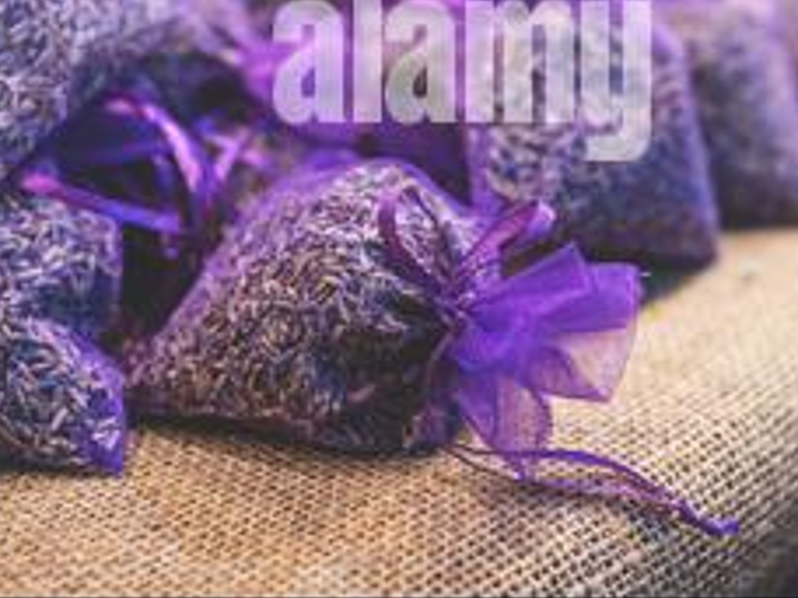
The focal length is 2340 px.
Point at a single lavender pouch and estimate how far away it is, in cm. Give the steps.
Location: (404, 330)
Opposite edges: (187, 302), (733, 526)
Apparent size = sqrt((733 - 187)^2 + (526 - 302)^2) = 590 px
True size ≈ 14.0 cm
Distance = focal length * true size / apparent size = 2340 * 14.0 / 590 = 55.5 cm
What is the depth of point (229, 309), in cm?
56.4
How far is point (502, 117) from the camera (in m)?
0.624
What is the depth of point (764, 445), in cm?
58.9
